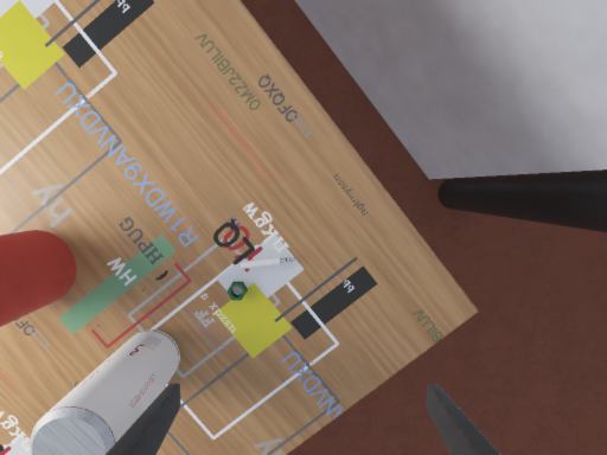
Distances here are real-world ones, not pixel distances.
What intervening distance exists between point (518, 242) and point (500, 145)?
588mm

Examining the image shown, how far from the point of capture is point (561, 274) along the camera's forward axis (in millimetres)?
1094

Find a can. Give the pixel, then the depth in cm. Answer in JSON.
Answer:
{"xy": [108, 398], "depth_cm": 24.7}

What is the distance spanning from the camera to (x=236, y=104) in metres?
0.34

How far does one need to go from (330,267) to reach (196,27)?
246 mm

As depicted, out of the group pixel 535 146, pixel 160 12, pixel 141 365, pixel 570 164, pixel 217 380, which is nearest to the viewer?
pixel 141 365

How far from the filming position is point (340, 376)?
36.5cm

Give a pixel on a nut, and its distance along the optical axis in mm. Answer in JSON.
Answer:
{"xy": [237, 284], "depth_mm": 346}

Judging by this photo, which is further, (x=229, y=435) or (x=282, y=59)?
(x=229, y=435)

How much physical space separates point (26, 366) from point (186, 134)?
274mm

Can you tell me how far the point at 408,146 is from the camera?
1020 millimetres

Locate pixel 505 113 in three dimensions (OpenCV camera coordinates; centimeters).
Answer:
(29.3, -16.6, 54.1)

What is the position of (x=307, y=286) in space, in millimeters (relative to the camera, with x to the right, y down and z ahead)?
(4, 56, 355)

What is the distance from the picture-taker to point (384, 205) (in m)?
0.35

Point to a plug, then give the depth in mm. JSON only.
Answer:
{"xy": [264, 262], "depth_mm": 345}

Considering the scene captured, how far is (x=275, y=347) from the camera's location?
0.36 metres

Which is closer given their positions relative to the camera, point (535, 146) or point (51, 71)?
point (51, 71)

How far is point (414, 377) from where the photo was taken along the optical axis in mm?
1126

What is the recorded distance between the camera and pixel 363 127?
104.4cm

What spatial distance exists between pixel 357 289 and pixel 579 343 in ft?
3.69
